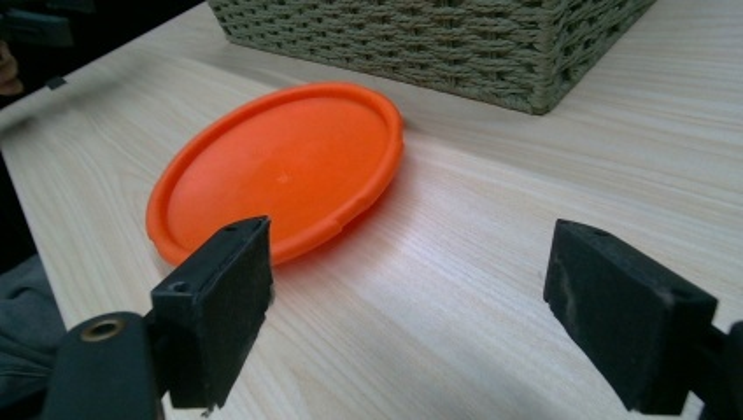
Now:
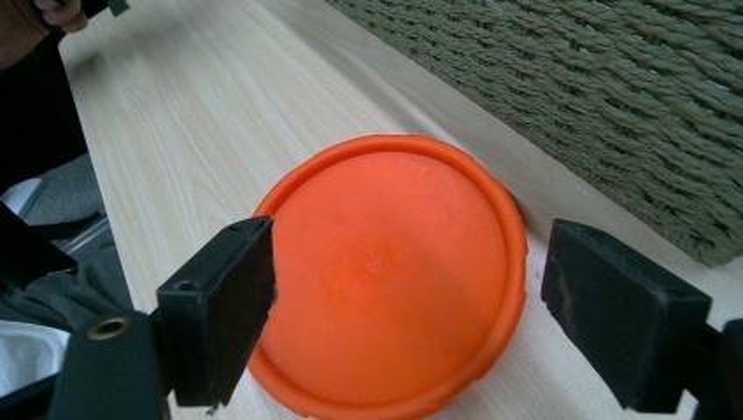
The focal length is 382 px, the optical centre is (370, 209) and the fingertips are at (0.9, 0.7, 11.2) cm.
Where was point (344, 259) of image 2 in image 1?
[255, 181]
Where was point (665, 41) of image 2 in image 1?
out of view
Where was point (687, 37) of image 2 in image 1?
out of view
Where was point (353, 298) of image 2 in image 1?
[266, 202]
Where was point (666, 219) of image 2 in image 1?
[500, 86]
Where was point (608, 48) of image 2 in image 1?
out of view
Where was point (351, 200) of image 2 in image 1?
[258, 141]
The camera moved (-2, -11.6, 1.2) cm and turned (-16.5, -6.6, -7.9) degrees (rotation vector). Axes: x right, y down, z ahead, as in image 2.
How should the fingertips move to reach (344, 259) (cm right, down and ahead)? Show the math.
Match in image 1: (255, 181)
Lens distortion: small
Corrected for the turn = (255, 181) rotated by (16.5, 6.6, 7.9) degrees = (308, 54)
Parallax in y = 54 - 259 = -205 px
Pixels from centre = 54 - 209 = -155 px
Depth = (focal length * move down - pixels from centre * move ahead) / parallax = (382 * (-11.6) - (-155) * 1.2) / (-205) = (-4431.2 - (-186)) / (-205) = -4245.2 / (-205) = 20.7 cm
Right of the camera = (x - centre x) * depth / focal length = (344 - 370) * 20.7 / 382 = -1.4 cm
Down from the camera = (y - centre y) * depth / focal length = (259 - 209) * 20.7 / 382 = 2.7 cm
From the fingertips = (right, down, depth) - fingertips = (-1.4, 2.7, 20.7) - (0.9, 0.7, 11.2) = (-2.3, 2.0, 9.5) cm
If I closed now, would that point be between the fingertips? no
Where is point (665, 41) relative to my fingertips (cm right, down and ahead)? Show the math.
Match in image 1: out of view, so can't triangulate
Depth ≈ 12.1 cm
Right of the camera = (x - centre x) * depth / focal length = (665 - 370) * 12.1 / 382 = 9.3 cm
Down from the camera = (y - centre y) * depth / focal length = (41 - 209) * 12.1 / 382 = -5.3 cm
From the fingertips = (right, down, depth) - fingertips = (9.3, -5.3, 12.1) - (0.9, 0.7, 11.2) = (8.4, -6.0, 0.9) cm
If I closed now, would that point be between the fingertips? no
